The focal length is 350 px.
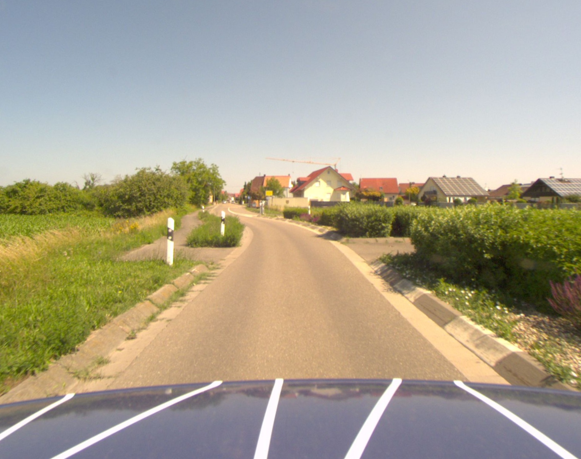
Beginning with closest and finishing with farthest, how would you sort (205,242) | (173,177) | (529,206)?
1. (205,242)
2. (173,177)
3. (529,206)

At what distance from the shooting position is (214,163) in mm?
68752

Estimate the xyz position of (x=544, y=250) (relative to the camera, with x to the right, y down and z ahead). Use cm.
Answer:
(337, 27, 479)

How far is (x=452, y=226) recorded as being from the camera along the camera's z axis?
5870 millimetres

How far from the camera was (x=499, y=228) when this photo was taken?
556cm

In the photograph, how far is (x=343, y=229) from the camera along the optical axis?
14.1 m

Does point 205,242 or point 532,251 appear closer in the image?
point 532,251

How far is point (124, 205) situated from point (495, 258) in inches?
1783

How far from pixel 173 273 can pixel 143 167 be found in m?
44.8

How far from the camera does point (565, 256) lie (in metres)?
4.48

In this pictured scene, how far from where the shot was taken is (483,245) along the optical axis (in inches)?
214

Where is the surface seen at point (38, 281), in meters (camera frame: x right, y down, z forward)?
(-4.64, 0.94, 6.35)

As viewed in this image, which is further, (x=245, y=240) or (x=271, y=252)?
(x=245, y=240)

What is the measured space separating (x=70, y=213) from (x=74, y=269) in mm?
45244

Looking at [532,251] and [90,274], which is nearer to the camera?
[532,251]

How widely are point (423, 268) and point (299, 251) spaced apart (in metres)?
5.33

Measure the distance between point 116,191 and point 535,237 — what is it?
4748 centimetres

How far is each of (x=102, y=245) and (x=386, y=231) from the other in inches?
386

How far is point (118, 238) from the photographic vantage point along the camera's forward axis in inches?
513

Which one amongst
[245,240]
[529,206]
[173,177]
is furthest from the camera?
[529,206]

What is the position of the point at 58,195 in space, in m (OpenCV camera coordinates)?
(-32.39, -4.73, 47.28)

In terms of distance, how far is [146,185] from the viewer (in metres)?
43.9

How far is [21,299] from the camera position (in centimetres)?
509
